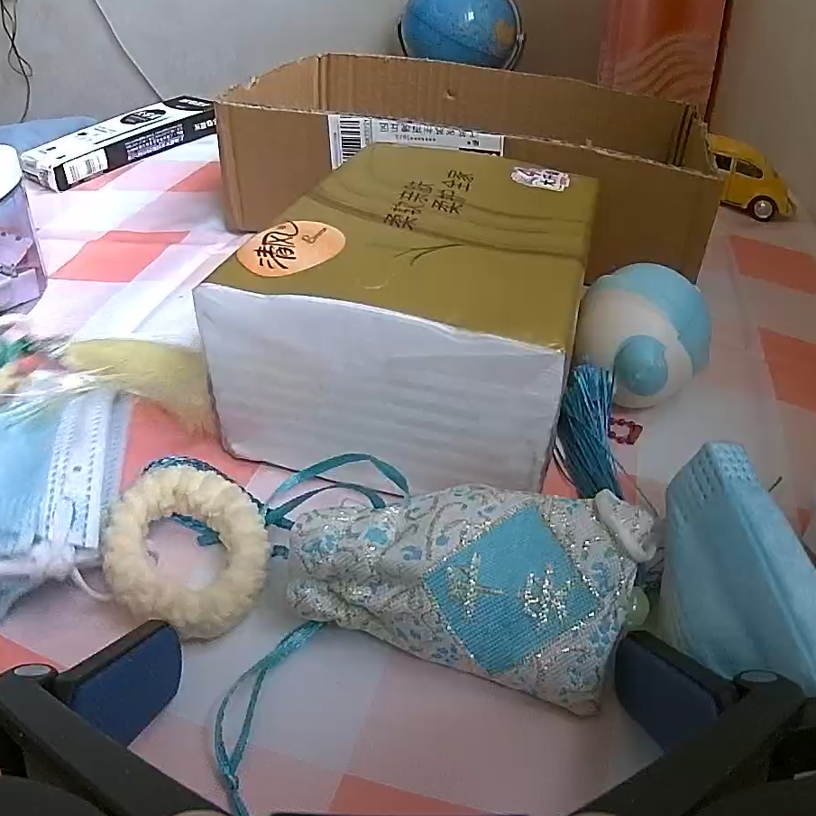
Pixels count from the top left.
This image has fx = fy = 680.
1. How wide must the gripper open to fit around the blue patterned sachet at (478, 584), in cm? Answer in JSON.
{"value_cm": 4.1}
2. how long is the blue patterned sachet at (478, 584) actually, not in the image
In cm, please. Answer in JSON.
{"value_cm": 7.3}
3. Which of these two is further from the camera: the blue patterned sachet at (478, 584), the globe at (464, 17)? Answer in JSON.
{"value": "globe"}
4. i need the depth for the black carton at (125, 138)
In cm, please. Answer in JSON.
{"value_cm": 40.0}
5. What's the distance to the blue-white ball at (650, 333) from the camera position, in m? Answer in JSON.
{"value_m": 0.195}
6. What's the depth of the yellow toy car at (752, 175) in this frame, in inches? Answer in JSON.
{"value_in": 14.3}
